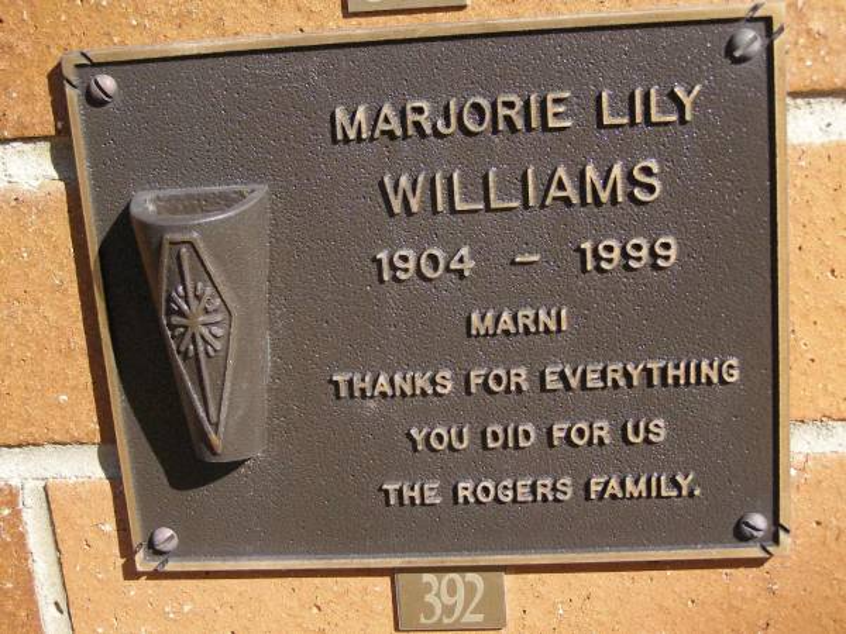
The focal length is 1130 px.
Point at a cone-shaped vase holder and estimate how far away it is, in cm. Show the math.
Position in the image: (212, 309)
Opposite edges: (195, 190), (234, 458)
Span in the image = sqrt((234 - 195)**2 + (458 - 190)**2) = 271 px
Physical span ~ 7.1 cm
Distance = focal length * physical span / span in the image = 1130 * 7.1 / 271 = 29.6 cm
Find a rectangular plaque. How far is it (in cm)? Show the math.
Position in the image: (450, 599)
Opposite edges: (395, 599), (504, 600)
Span in the image = sqrt((504 - 395)**2 + (600 - 599)**2) = 109 px
Physical span ~ 3.2 cm
Distance = focal length * physical span / span in the image = 1130 * 3.2 / 109 = 33.2 cm
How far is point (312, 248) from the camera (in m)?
0.31
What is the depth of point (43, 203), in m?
0.32
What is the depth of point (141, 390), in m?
0.32
